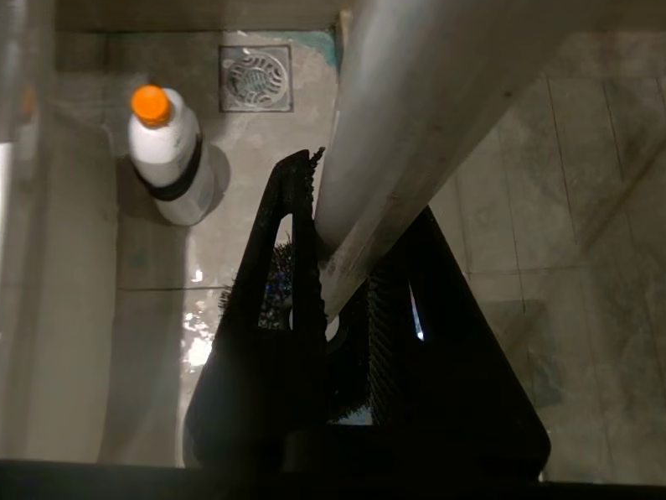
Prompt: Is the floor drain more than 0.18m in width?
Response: no

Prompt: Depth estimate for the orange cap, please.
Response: 0.458m

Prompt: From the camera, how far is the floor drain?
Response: 0.773m

